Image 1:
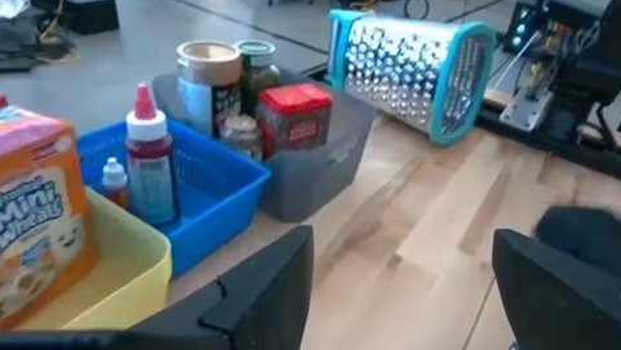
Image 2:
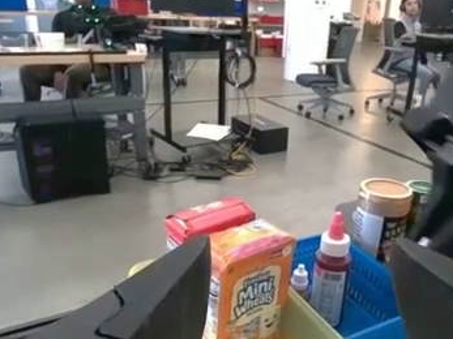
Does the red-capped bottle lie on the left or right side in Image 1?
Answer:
left
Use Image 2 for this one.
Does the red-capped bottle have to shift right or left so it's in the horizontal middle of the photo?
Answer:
left
